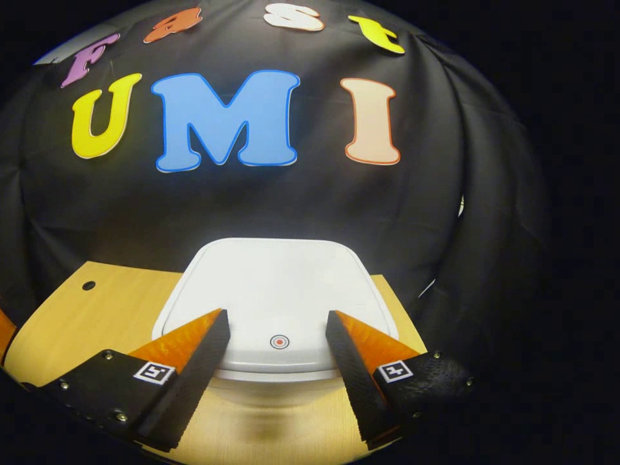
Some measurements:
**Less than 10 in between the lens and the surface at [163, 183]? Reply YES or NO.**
NO

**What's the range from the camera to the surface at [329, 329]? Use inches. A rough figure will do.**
6 in

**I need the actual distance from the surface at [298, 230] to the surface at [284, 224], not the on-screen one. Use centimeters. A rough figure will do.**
4 cm

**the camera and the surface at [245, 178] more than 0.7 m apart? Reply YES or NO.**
NO

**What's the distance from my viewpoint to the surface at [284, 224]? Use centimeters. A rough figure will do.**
51 cm

